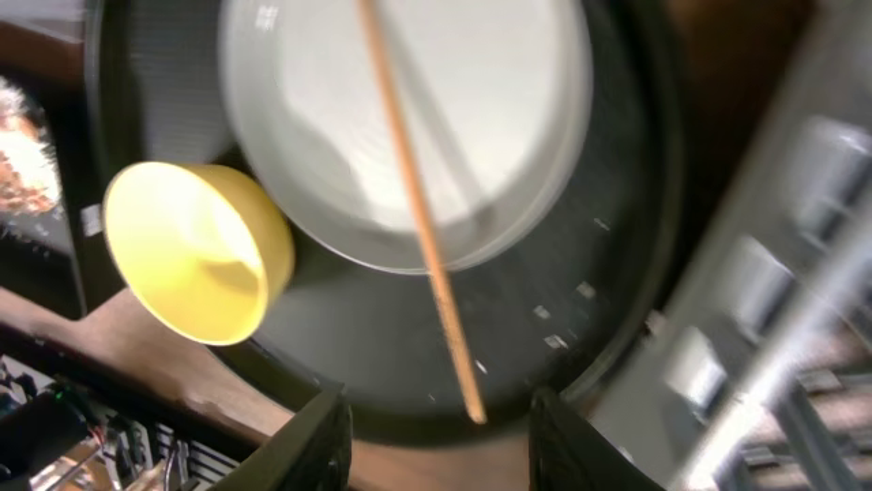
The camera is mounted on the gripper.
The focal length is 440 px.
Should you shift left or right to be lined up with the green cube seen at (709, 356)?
not in view
